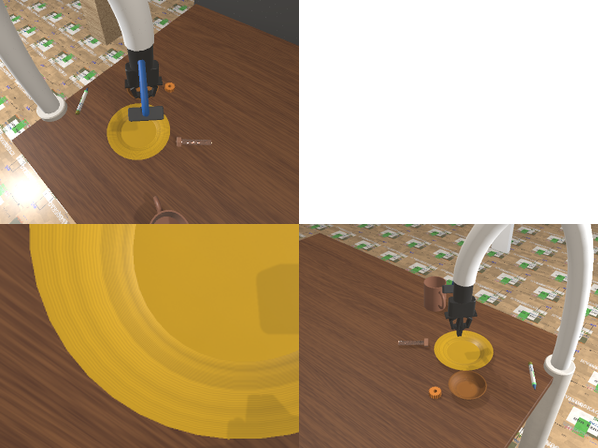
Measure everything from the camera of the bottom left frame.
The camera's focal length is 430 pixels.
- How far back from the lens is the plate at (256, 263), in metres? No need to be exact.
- 0.18 m
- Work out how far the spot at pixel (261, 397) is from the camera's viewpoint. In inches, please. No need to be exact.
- 8 in
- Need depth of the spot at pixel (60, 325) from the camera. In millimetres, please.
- 193 mm
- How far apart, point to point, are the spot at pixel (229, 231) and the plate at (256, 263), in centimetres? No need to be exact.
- 2 cm
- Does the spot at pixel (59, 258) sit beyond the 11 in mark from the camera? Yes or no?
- no
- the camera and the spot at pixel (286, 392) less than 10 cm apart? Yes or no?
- no
